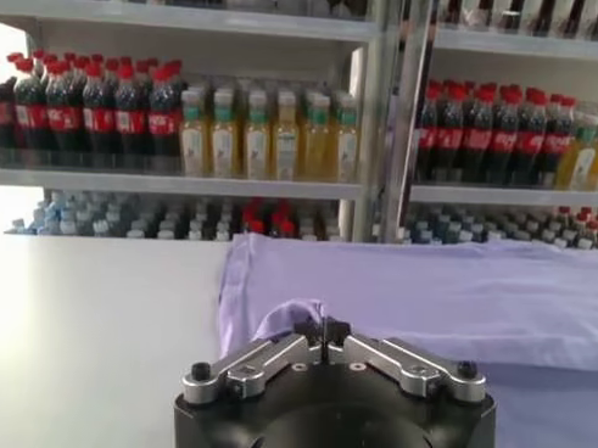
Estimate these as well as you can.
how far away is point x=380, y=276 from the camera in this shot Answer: 390 millimeters.
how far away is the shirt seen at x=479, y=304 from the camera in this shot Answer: 357 millimeters.
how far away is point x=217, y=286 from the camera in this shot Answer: 353 millimeters.
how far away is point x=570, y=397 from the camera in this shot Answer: 258 millimeters.
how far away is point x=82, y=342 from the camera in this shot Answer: 273 millimeters.
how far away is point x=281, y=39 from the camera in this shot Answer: 1175 millimeters.
